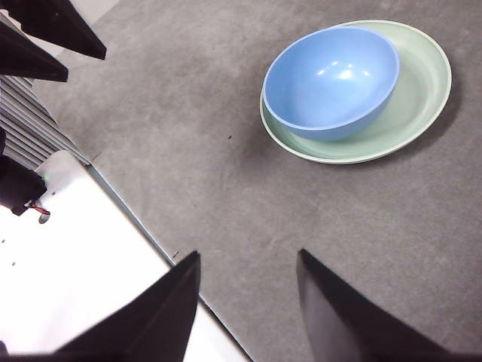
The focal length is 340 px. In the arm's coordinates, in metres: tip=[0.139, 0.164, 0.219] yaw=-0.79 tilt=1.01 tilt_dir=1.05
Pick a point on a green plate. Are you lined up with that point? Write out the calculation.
Green plate: at (417, 102)
Going straight down, the gripper lands at: (339, 343)
Gap right in the picture ≈ 0.112 m
Gap up in the picture ≈ 0.221 m
Picture right, in the arm's axes = (cos(yaw), sin(yaw)) = (cos(-0.79), sin(-0.79)) = (0.704, -0.710)
Picture up, in the arm's axes = (-sin(yaw), cos(yaw)) = (0.710, 0.704)
Move = gap right × picture right + gap up × picture up = 0.112 × (0.704, -0.710) + 0.221 × (0.710, 0.704) = (0.236, 0.076) m
Target = tip + move = (0.139, 0.164) + (0.236, 0.076) = (0.375, 0.240) m
Length of the move = √(0.236² + 0.076²) = 0.248 m
Lined up (within 0.02 m)? 0.248 ≥ 0.02, so no
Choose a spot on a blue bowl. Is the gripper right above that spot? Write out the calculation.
Blue bowl: at (328, 86)
Going straight down, the gripper lands at: (339, 343)
Gap right in the picture ≈ 0.028 m (measured parallel to the ground, though from here the point appears left of the landing spot)
Gap up in the picture ≈ 0.272 m
Picture right, in the arm's axes = (cos(yaw), sin(yaw)) = (cos(-0.79), sin(-0.79)) = (0.704, -0.710)
Picture up, in the arm's axes = (-sin(yaw), cos(yaw)) = (0.710, 0.704)
Move = gap right × picture right + gap up × picture up = 0.028 × (0.704, -0.710) + 0.272 × (0.710, 0.704) = (0.213, 0.172) m
Target = tip + move = (0.139, 0.164) + (0.213, 0.172) = (0.352, 0.336) m
Length of the move = √(0.213² + 0.172²) = 0.274 m
Lined up (within 0.02 m)? 0.274 ≥ 0.02, so no
